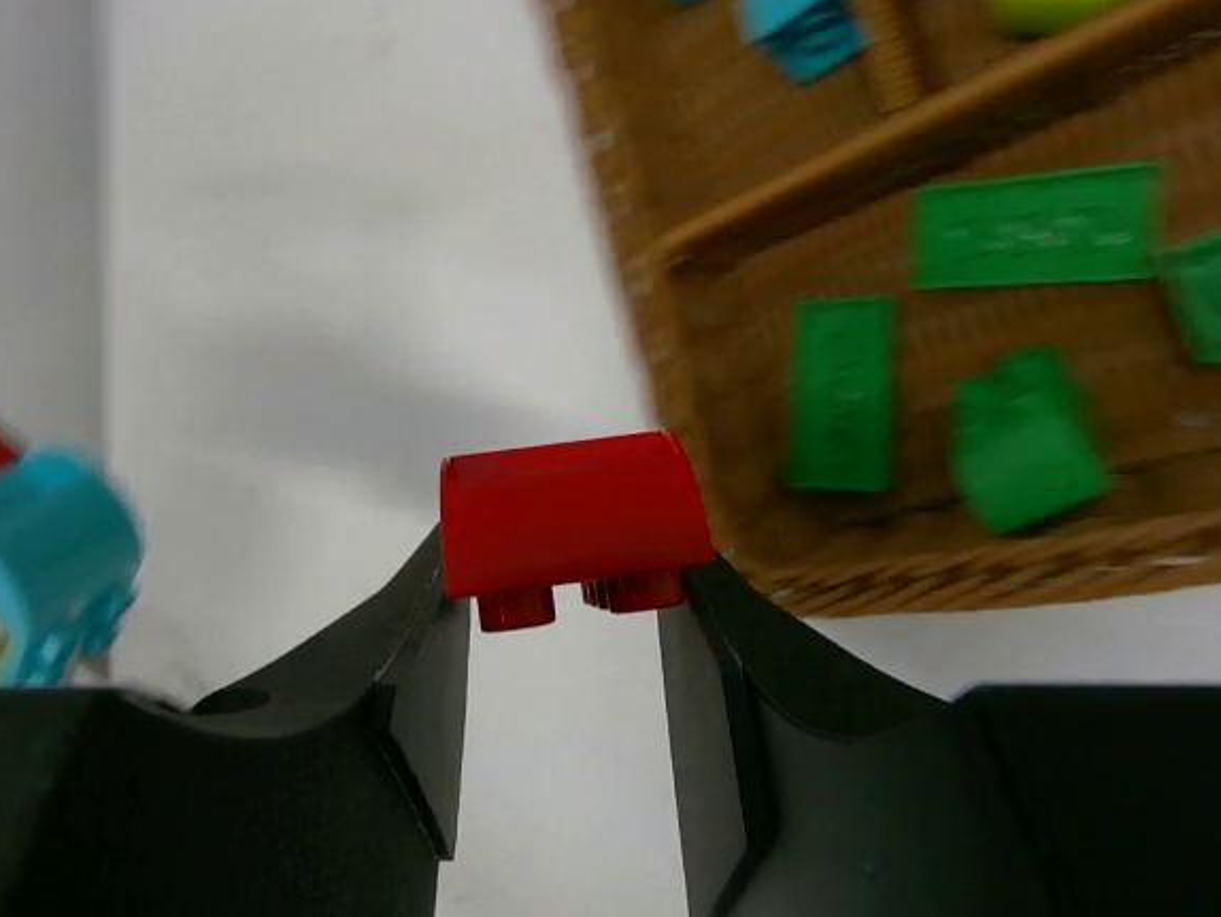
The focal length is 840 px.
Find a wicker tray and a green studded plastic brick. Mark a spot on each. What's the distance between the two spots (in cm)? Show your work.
Wicker tray: at (754, 192), depth ≈ 25.3 cm
Green studded plastic brick: at (1081, 224), depth ≈ 23.2 cm
Difference across the image ≈ 8.9 cm
Depth difference = 25.3 - 23.2 = 2.1 cm
Distance = √(difference across the image² + depth difference²) = √(8.9² + 2.1²) = 9.1 cm
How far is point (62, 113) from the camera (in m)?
0.72
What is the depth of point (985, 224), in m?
0.25
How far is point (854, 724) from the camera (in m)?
0.06
